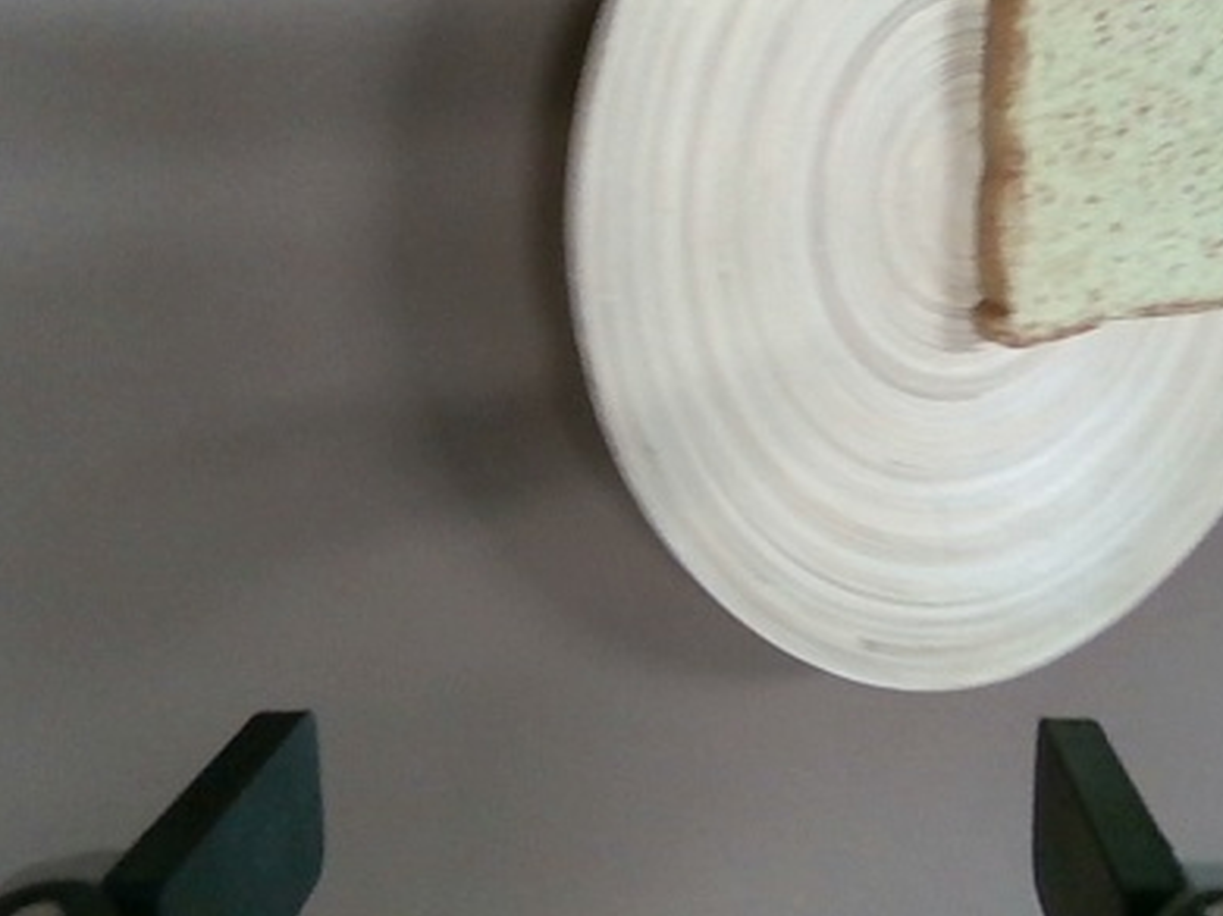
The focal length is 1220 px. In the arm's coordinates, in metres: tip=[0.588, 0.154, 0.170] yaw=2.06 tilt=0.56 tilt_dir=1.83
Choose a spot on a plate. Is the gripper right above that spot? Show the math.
Plate: pixel (926, 506)
Spot straight below the gripper: (359, 465)
Gap right in the image ≈ 0.172 m
Gap up in the image ≈ -0.043 m
Image right, in the arm's axes = (cos(yaw), sin(yaw)) = (cos(2.06), sin(2.06)) = (-0.470, 0.883)
Image up, in the arm's axes = (-sin(yaw), cos(yaw)) = (-0.883, -0.470)
Move = gap right · image right + gap up · image up = 0.172 · (-0.470, 0.883) + (-0.043) · (-0.883, -0.470) = (-0.043, 0.172) m
Target = tip + move = (0.588, 0.154) + (-0.043, 0.172) = (0.545, 0.326) m
Length of the move = √((-0.043)² + 0.172²) = 0.177 m
Lined up (within 0.02 m)? 0.177 ≥ 0.02, so no
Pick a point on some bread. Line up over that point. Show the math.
Bread: pixel (1171, 120)
Spot straight below the gripper: (359, 465)
Gap right in the image ≈ 0.255 m
Gap up in the image ≈ 0.077 m
Image right, in the arm's axes = (cos(yaw), sin(yaw)) = (cos(2.06), sin(2.06)) = (-0.470, 0.883)
Image up, in the arm's axes = (-sin(yaw), cos(yaw)) = (-0.883, -0.470)
Move = gap right · image right + gap up · image up = 0.255 · (-0.470, 0.883) + 0.077 · (-0.883, -0.470) = (-0.188, 0.189) m
Target = tip + move = (0.588, 0.154) + (-0.188, 0.189) = (0.400, 0.343) m
Length of the move = √((-0.188)² + 0.189²) = 0.267 m
Lined up before moving (within 0.02 m)? 0.267 ≥ 0.02, so no
